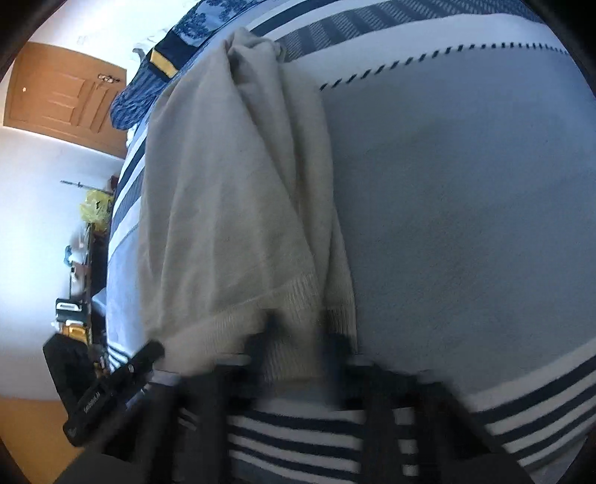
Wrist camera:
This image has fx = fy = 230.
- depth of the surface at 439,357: 8.8cm
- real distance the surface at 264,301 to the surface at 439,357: 9.6cm
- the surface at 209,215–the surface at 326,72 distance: 16.5cm
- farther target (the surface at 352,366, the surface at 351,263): the surface at 351,263
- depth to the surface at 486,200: 8.4cm
